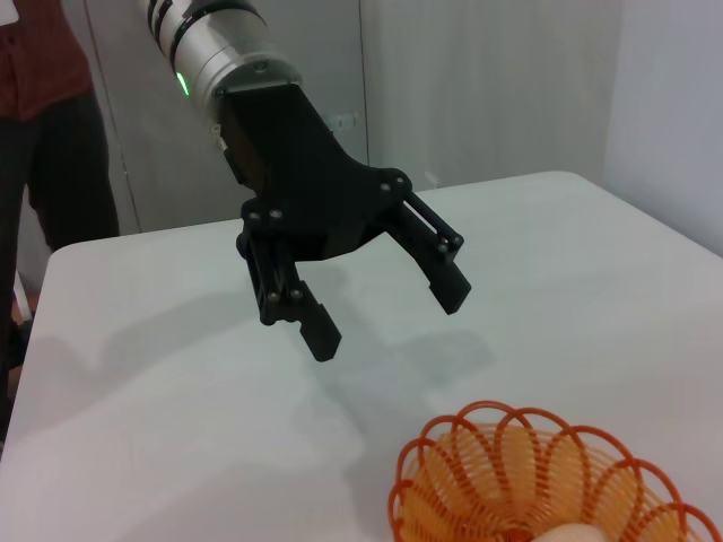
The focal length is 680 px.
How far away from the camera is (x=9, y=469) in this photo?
16.84 inches

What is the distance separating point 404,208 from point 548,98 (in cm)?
79.2

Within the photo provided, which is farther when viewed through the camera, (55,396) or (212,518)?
(55,396)

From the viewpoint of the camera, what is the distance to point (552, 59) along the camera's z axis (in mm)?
1027

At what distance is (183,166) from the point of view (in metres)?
1.895

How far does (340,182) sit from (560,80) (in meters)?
0.784

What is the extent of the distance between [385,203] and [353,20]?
166.2 cm

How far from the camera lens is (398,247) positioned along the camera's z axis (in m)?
0.684

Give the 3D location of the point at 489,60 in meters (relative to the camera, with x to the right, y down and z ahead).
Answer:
(0.215, -0.379, 1.225)

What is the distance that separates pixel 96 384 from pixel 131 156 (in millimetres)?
1474

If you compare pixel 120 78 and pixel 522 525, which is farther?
pixel 120 78

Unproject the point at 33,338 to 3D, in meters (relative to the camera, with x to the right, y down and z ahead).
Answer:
(-0.270, 0.053, 0.555)

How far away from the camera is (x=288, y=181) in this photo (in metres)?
0.321

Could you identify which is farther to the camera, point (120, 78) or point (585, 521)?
point (120, 78)

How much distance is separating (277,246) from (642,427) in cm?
28.3

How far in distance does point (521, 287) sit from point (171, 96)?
143.0 cm

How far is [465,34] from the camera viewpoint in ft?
4.252

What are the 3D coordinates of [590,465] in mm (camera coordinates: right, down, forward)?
(115, 100, 358)

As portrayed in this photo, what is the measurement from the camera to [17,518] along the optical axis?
1.289 ft

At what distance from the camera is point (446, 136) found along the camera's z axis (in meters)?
1.485

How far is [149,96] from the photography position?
5.834ft

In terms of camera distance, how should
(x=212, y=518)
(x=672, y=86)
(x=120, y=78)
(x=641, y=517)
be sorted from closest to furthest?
(x=641, y=517)
(x=212, y=518)
(x=672, y=86)
(x=120, y=78)

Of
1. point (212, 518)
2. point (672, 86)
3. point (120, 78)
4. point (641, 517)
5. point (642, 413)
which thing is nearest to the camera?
point (641, 517)
